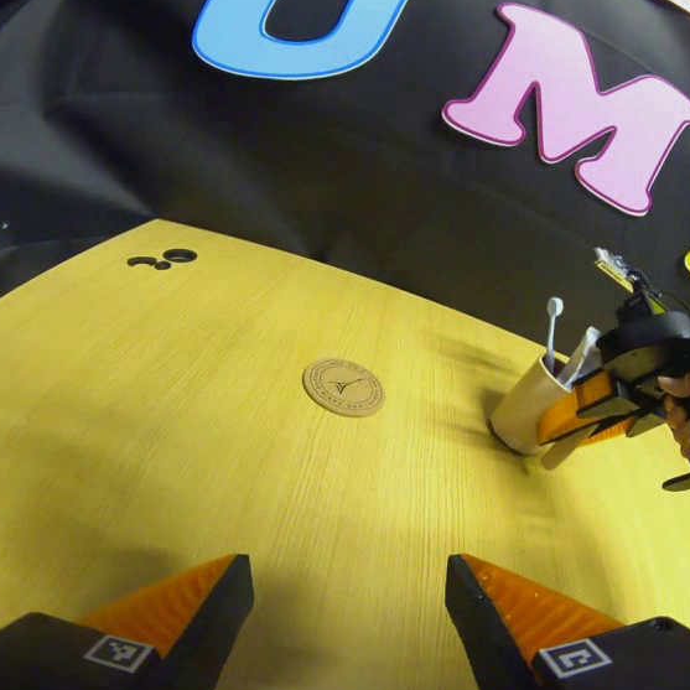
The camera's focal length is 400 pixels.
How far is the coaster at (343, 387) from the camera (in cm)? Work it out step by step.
Physical span: about 9.0 cm
Edges: (307, 369), (380, 406)
Apparent span = sqrt((380 - 307)^2 + (406 - 369)^2) = 82 px
Distance from the camera = focal length * physical span / apparent span = 400 * 9.0 / 82 = 43.9 cm
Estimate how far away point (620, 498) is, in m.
0.416
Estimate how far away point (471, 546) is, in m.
0.303
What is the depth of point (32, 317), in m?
0.332
